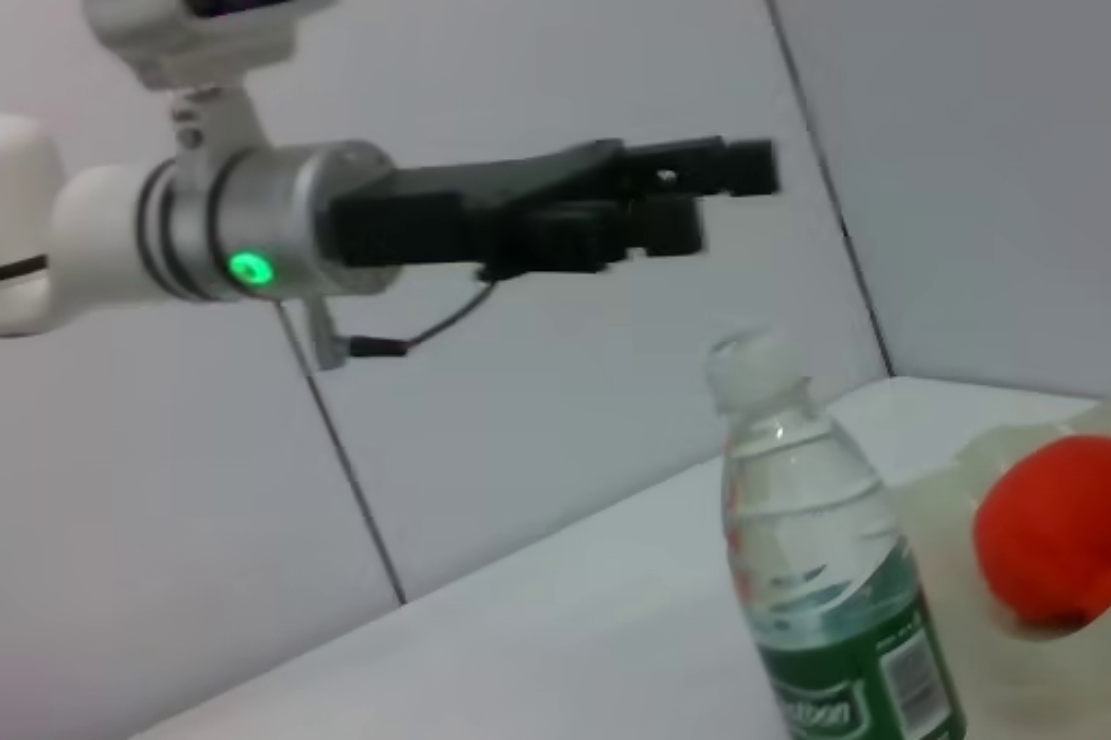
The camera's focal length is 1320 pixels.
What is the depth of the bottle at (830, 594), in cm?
43.3
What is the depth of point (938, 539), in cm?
58.4
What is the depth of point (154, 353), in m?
0.806
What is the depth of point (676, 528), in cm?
83.4
